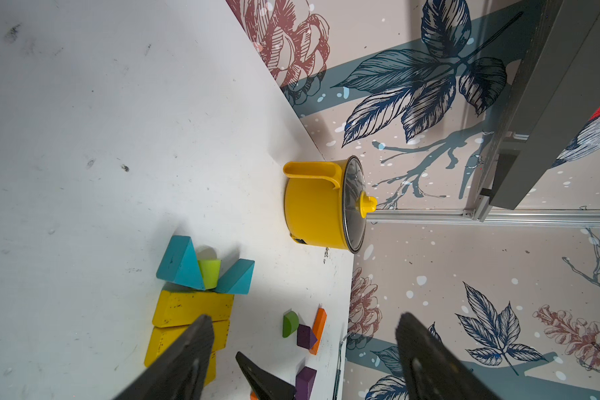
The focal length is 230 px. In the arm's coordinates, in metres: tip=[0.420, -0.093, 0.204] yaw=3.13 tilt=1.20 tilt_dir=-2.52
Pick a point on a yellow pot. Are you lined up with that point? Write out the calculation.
Yellow pot: pixel (329, 203)
Going straight down, the gripper lands at: (87, 278)
Gap right in the picture: about 0.263 m
Gap up in the picture: about 0.070 m
Picture right, in the arm's axes = (cos(yaw), sin(yaw)) = (cos(3.13), sin(3.13)) = (-1.000, 0.012)
Picture up, in the arm's axes = (-sin(yaw), cos(yaw)) = (-0.012, -1.000)
Move = gap right * picture right + gap up * picture up = 0.263 * (-1.000, 0.012) + 0.070 * (-0.012, -1.000) = (-0.264, -0.067) m
New position = tip + move = (0.420, -0.093) + (-0.264, -0.067) = (0.156, -0.160) m
Distance to move = sqrt((-0.264)^2 + (-0.067)^2) = 0.272 m
Lined up (within 0.02 m)? 0.272 >= 0.02, so no
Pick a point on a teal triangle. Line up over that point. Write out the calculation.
Teal triangle: pixel (233, 284)
Going straight down, the gripper lands at: (87, 278)
Gap right in the picture: about 0.129 m
Gap up in the picture: about -0.030 m
Picture right, in the arm's axes = (cos(yaw), sin(yaw)) = (cos(3.13), sin(3.13)) = (-1.000, 0.012)
Picture up, in the arm's axes = (-sin(yaw), cos(yaw)) = (-0.012, -1.000)
Move = gap right * picture right + gap up * picture up = 0.129 * (-1.000, 0.012) + (-0.030) * (-0.012, -1.000) = (-0.129, 0.032) m
New position = tip + move = (0.420, -0.093) + (-0.129, 0.032) = (0.291, -0.061) m
Distance to move = sqrt((-0.129)^2 + 0.032^2) = 0.133 m
Lined up before moving (within 0.02 m)? 0.133 >= 0.02, so no
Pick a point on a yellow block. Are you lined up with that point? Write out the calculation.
Yellow block: pixel (180, 309)
Going straight down, the gripper lands at: (87, 278)
Gap right in the picture: about 0.068 m
Gap up in the picture: about -0.040 m
Picture right, in the arm's axes = (cos(yaw), sin(yaw)) = (cos(3.13), sin(3.13)) = (-1.000, 0.012)
Picture up, in the arm's axes = (-sin(yaw), cos(yaw)) = (-0.012, -1.000)
Move = gap right * picture right + gap up * picture up = 0.068 * (-1.000, 0.012) + (-0.040) * (-0.012, -1.000) = (-0.068, 0.041) m
New position = tip + move = (0.420, -0.093) + (-0.068, 0.041) = (0.352, -0.052) m
Distance to move = sqrt((-0.068)^2 + 0.041^2) = 0.079 m
Lined up (within 0.02 m)? 0.079 >= 0.02, so no
